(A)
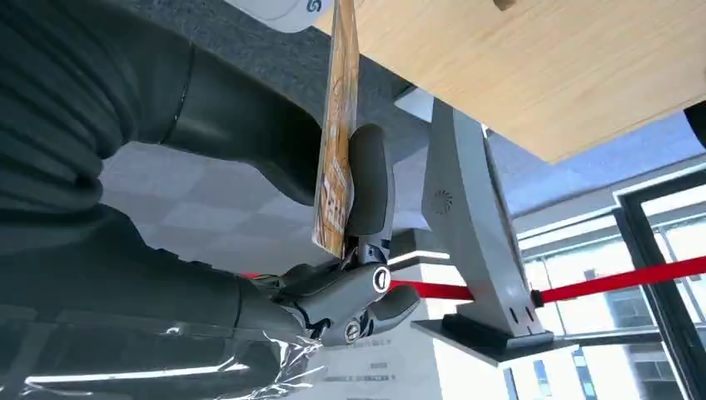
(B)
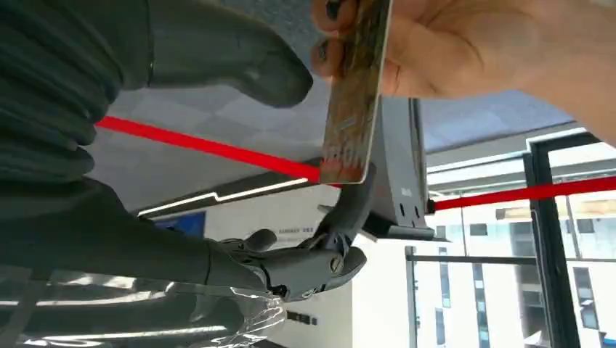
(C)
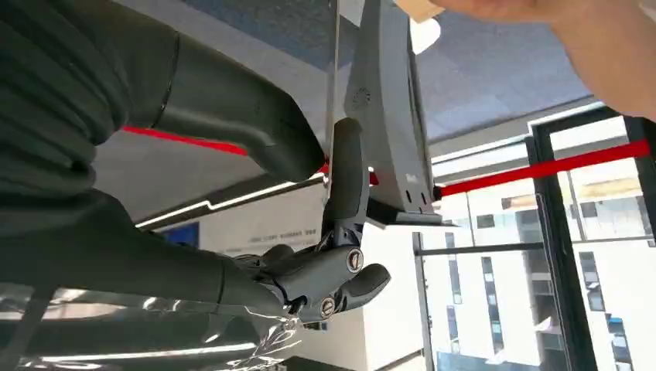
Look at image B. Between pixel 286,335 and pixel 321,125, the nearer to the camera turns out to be pixel 321,125.
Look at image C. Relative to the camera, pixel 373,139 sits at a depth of 1.22m.
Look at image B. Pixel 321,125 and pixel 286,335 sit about 2.21m from each other.
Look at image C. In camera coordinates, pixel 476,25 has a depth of 1.65m.
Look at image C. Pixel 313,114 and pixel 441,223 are 1.56m apart.
